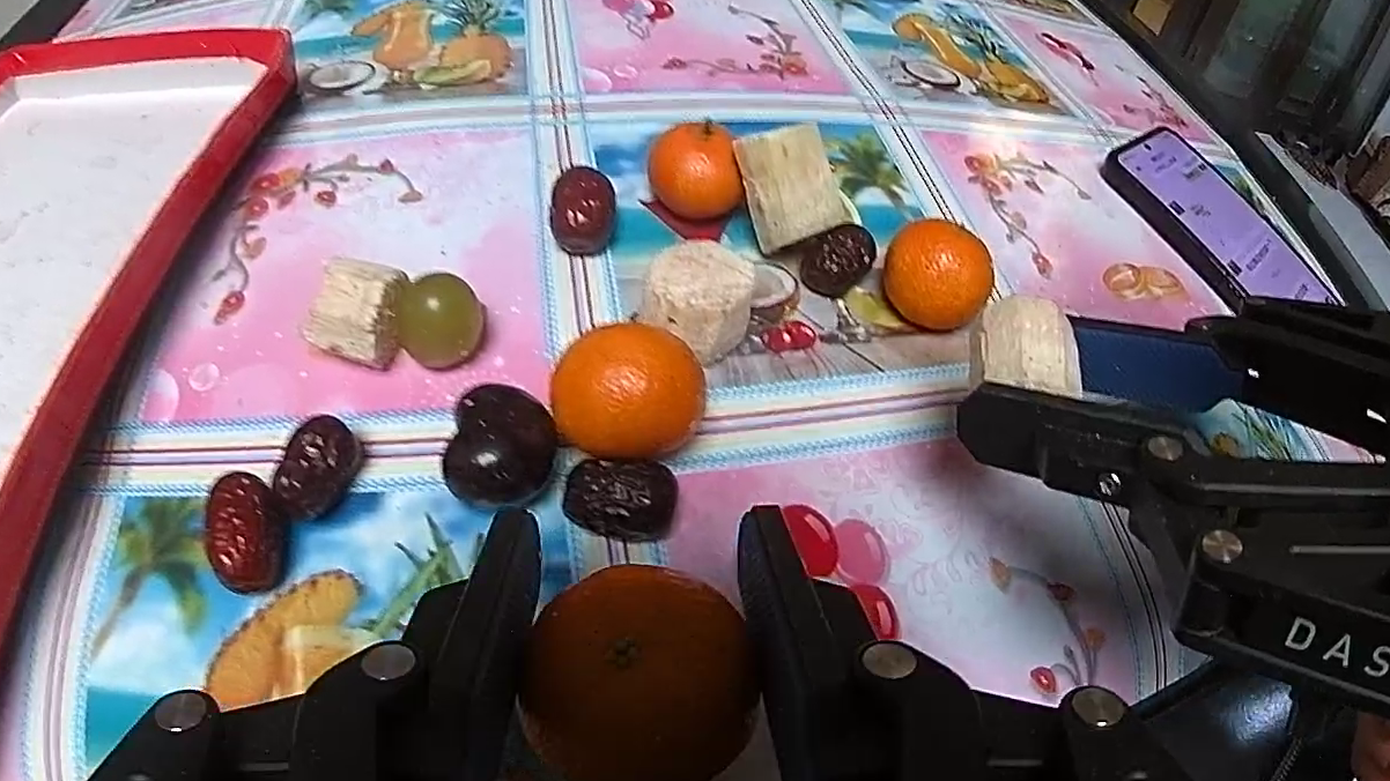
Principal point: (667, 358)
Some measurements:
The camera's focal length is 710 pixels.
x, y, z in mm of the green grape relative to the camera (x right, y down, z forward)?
[-51, -6, 179]
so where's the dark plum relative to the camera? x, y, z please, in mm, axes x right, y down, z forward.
[-30, 23, 156]
